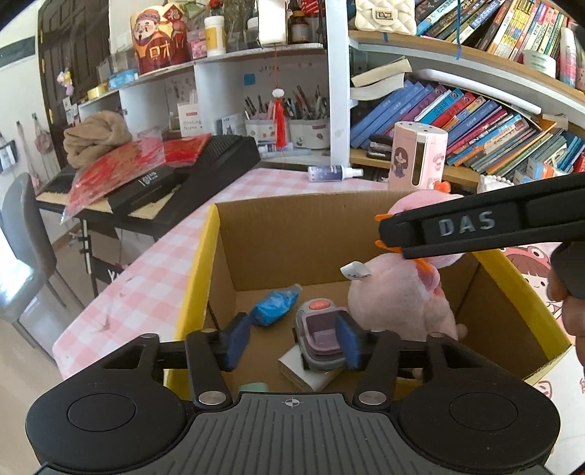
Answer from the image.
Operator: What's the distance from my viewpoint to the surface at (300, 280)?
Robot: 31.6 centimetres
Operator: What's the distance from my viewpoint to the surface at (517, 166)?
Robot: 46.8 centimetres
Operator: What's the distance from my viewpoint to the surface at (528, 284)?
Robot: 14.3 centimetres
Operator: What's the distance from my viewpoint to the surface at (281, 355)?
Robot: 25.1 centimetres
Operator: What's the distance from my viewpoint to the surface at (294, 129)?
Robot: 73.2 centimetres
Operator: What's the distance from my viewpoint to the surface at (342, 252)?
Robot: 29.5 centimetres
